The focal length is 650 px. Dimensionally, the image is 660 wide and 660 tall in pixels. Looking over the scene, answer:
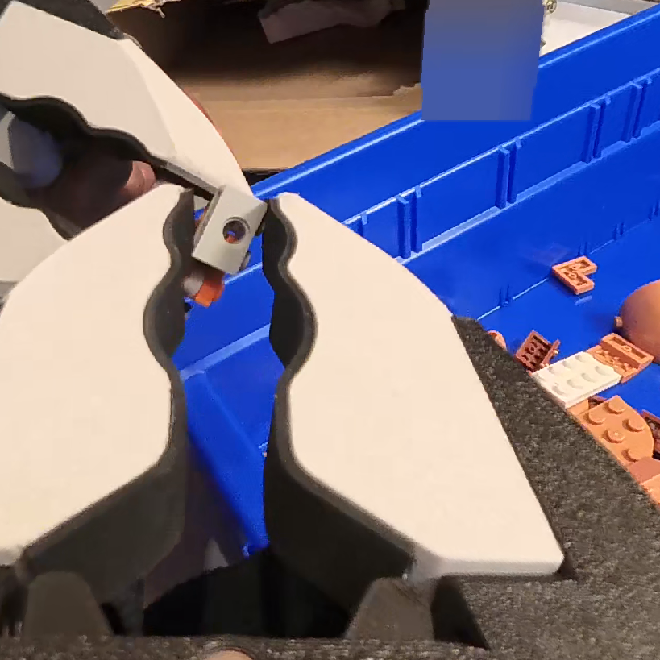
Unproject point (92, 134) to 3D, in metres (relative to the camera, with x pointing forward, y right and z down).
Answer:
(0.150, -0.060, -0.050)

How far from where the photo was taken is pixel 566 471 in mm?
81

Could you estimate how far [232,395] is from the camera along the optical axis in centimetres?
22.4

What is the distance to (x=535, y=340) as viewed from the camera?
27.0cm

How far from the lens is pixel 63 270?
96mm

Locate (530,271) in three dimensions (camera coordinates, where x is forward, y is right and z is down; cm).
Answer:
(29.0, 8.2, -2.8)

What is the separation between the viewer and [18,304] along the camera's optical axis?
89 mm

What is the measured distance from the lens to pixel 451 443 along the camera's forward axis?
0.081 m

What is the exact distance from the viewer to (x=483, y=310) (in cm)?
28.4

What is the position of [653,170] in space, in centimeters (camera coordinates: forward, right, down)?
(30.2, 13.9, -7.4)

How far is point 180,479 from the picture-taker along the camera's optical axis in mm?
74

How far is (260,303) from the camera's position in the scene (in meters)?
0.213
